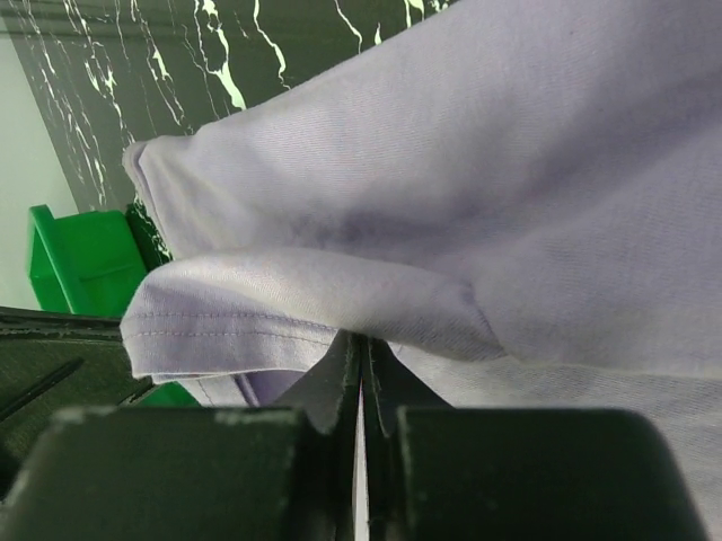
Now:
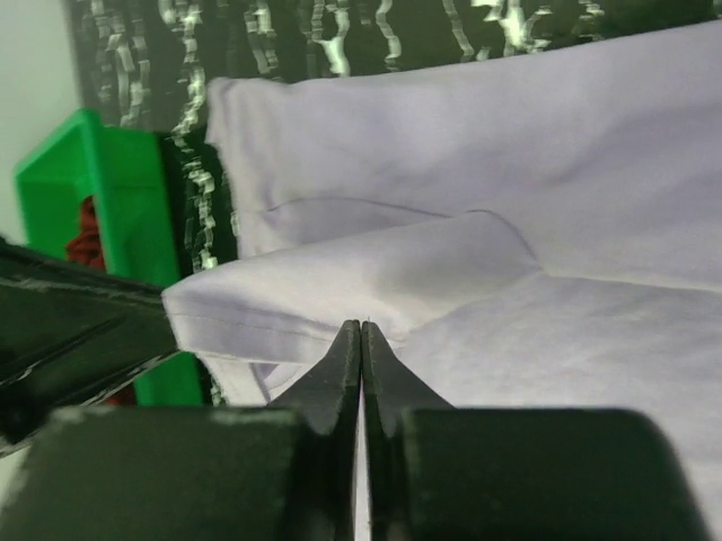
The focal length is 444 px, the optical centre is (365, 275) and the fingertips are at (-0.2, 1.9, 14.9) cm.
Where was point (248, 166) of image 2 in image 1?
[182, 239]
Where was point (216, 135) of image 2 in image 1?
[147, 209]
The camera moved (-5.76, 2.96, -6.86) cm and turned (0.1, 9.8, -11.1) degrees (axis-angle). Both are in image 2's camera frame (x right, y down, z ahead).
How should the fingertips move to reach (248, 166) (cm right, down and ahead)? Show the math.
Same point in image 1: (182, 239)
Lens distortion: small
Corrected for the turn = (182, 239) rotated by (-0.1, -9.8, 11.1) degrees = (98, 191)
Parallax in x = 98 - 248 = -150 px
Pixels from centre = 98 - 365 = -267 px
Depth = (focal length * move right - pixels from centre * move ahead) / parallax = (444 * (-5.76) - (-267) * (-6.86)) / (-150) = (-2557.44 - 1831.62) / (-150) = -4389.06 / (-150) = 29.3 cm
Right of the camera = (x - centre x) * depth / focal length = (248 - 365) * 29.3 / 444 = -7.7 cm
Down from the camera = (y - centre y) * depth / focal length = (166 - 275) * 29.3 / 444 = -7.2 cm
Offset = (right, down, depth) - fingertips = (-7.7, -7.2, 29.3) - (-0.2, 1.9, 14.9) = (-7.5, -9.1, 14.4) cm
Would closing now pinch that exact spot? no
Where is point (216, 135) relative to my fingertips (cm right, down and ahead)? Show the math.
Same point in image 1: (147, 209)
Lens distortion: small
Corrected for the turn = (147, 209) rotated by (-0.1, -9.8, 11.1) degrees = (63, 150)
Parallax in x = 63 - 216 = -153 px
Pixels from centre = 63 - 365 = -302 px
Depth = (focal length * move right - pixels from centre * move ahead) / parallax = (444 * (-5.76) - (-302) * (-6.86)) / (-153) = (-2557.44 - 2071.72) / (-153) = -4629.16 / (-153) = 30.3 cm
Right of the camera = (x - centre x) * depth / focal length = (216 - 365) * 30.3 / 444 = -10.2 cm
Down from the camera = (y - centre y) * depth / focal length = (135 - 275) * 30.3 / 444 = -9.6 cm
Offset = (right, down, depth) - fingertips = (-10.2, -9.6, 30.3) - (-0.2, 1.9, 14.9) = (-10.0, -11.5, 15.4) cm
Would closing now pinch that exact spot? no
